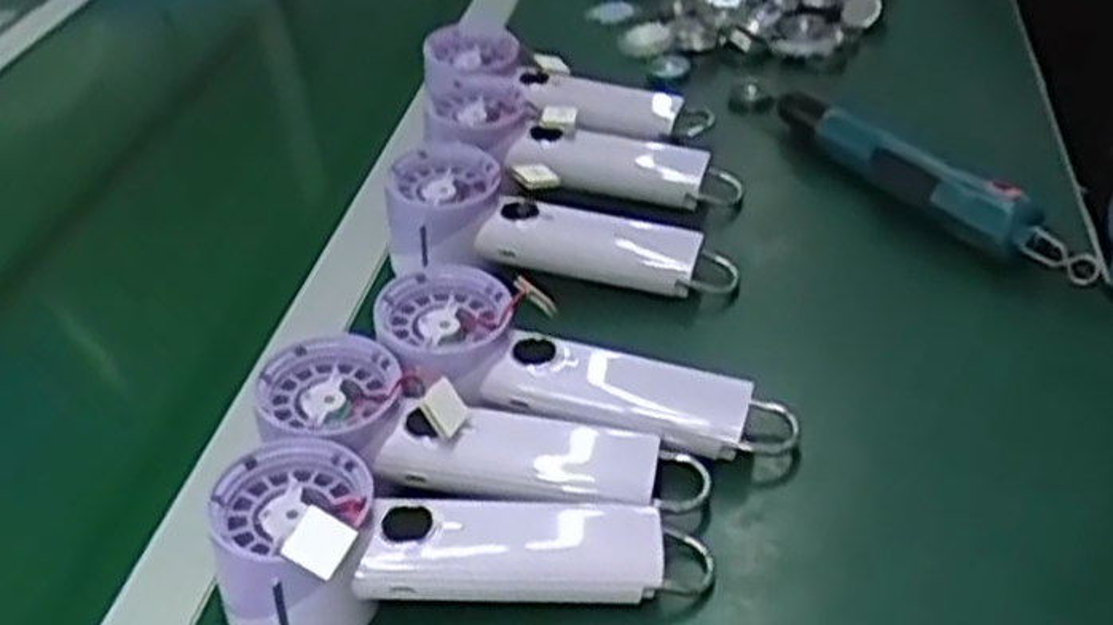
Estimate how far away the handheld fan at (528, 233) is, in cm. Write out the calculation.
Edge pixels: (389, 240), (737, 267)
Actual size across the line of sight ≈ 19.4 cm
Size in the image = sqrt((737 - 389)^2 + (267 - 240)^2) = 349 px
Focal length ≈ 1110 px
Distance from the camera = focal length * actual size / size in the image = 1110 * 19.4 / 349 = 61.7 cm
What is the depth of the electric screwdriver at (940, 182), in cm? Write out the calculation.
Edge pixels: (778, 109), (1108, 273)
Actual size across the line of sight ≈ 20.9 cm
Size in the image = sqrt((1108 - 778)^2 + (273 - 109)^2) = 369 px
Distance from the camera = focal length * actual size / size in the image = 1110 * 20.9 / 369 = 62.9 cm
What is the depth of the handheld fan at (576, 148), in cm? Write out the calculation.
Edge pixels: (428, 94), (739, 205)
Actual size across the line of sight ≈ 20.0 cm
Size in the image = sqrt((739 - 428)^2 + (205 - 94)^2) = 330 px
Distance from the camera = focal length * actual size / size in the image = 1110 * 20.0 / 330 = 67.3 cm
